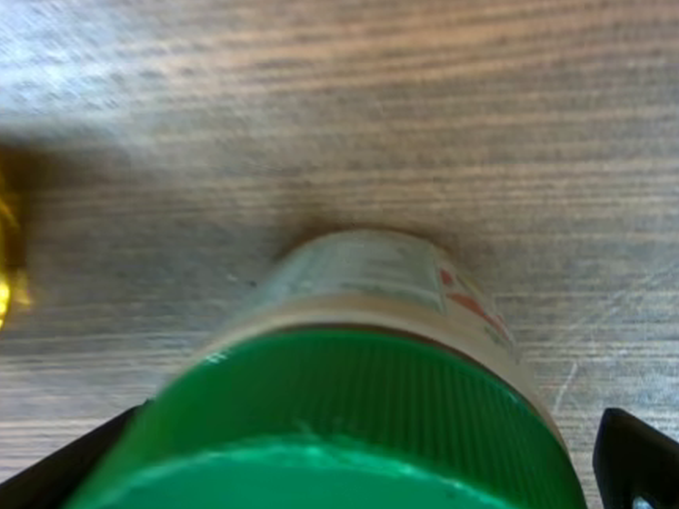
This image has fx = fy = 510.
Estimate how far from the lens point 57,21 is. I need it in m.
about 0.121 meters
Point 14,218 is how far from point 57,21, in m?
about 0.050 meters
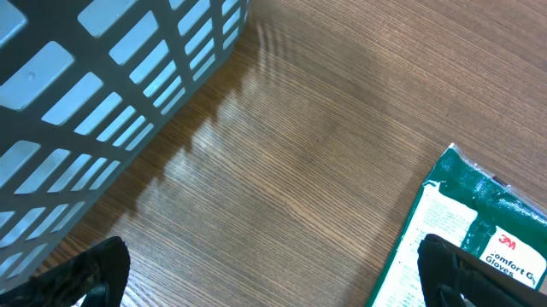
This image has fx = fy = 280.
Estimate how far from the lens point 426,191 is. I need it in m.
about 0.260 meters
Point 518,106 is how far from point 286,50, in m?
about 0.257 meters
